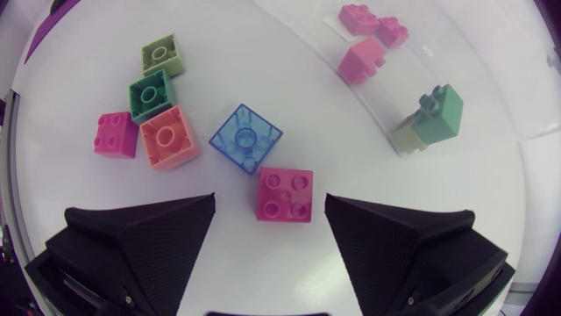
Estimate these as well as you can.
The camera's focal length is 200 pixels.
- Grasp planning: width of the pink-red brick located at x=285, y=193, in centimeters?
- 3.1 centimeters
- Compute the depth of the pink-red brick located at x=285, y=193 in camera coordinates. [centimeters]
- 11.1 centimeters
